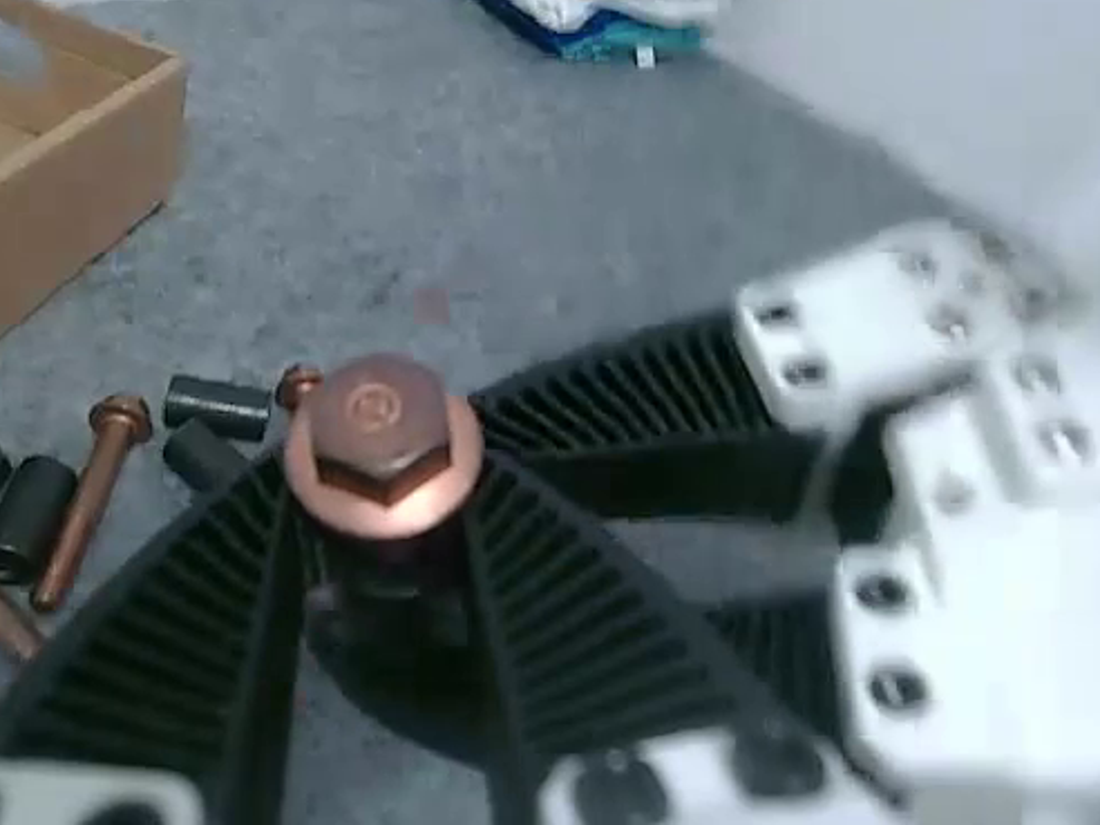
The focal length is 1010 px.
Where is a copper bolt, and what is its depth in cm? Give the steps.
Position in the image: (119, 421)
Endpoints: (31, 594), (134, 396)
Size in the image = √((134 − 31)² + (594 − 396)²) = 223 px
Physical size ≈ 7.0 cm
Distance = focal length × physical size / size in the image = 1010 × 7.0 / 223 = 31.7 cm
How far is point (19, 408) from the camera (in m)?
0.336
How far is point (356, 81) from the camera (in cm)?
57.2
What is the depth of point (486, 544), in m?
0.107
